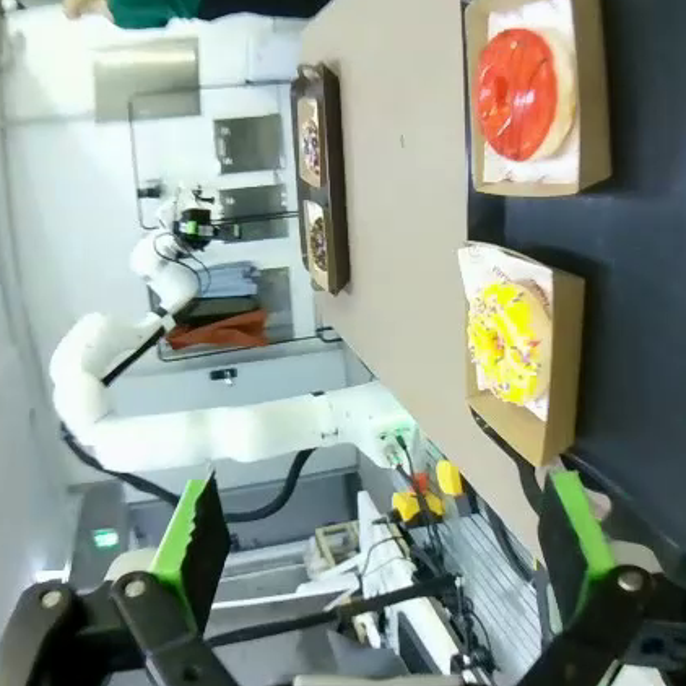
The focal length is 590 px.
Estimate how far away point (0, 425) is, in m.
3.197
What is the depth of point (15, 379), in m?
3.649
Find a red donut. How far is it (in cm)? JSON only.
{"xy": [517, 83], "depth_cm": 35.3}
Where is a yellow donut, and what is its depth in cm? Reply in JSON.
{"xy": [509, 322], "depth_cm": 41.1}
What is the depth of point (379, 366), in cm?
87.9
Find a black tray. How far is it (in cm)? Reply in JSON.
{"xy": [668, 241], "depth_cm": 29.5}
